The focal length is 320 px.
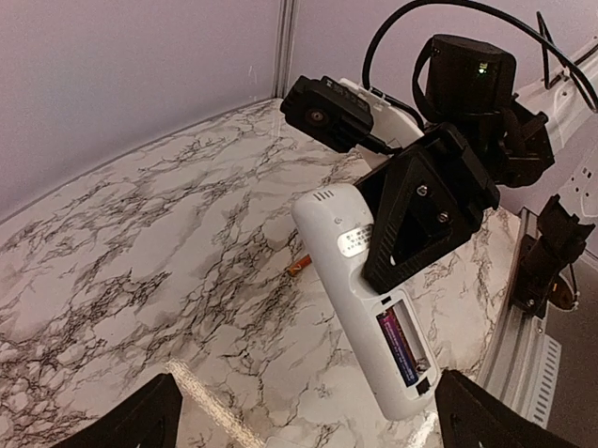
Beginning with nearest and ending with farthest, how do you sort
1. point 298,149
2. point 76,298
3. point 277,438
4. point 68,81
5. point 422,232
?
point 422,232 < point 277,438 < point 76,298 < point 68,81 < point 298,149

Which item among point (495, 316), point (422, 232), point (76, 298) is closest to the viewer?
point (422, 232)

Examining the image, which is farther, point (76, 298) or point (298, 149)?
point (298, 149)

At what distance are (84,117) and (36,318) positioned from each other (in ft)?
1.252

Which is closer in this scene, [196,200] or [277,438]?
[277,438]

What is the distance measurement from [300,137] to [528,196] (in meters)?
0.536

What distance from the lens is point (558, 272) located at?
39.4 cm

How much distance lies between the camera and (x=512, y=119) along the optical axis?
0.208 metres

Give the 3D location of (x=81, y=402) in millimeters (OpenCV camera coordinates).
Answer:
(-229, 185, 242)

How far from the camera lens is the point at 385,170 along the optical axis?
0.194 m

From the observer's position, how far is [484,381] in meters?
0.307

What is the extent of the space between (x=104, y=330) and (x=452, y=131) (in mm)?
392

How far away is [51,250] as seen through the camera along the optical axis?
378 millimetres

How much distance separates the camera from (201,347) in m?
0.316

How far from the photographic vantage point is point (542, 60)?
433 mm

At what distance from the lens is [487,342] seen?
348 mm

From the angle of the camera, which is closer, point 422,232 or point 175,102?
point 422,232

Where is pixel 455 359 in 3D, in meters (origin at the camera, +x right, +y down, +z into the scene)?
(0.190, 0.164, 0.330)

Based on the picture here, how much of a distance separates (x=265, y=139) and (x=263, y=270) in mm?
350

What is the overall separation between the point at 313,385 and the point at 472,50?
0.334m

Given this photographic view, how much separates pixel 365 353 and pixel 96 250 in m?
0.403

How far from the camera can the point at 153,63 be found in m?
0.549

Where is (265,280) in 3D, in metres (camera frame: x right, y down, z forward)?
(-0.042, 0.071, 0.394)
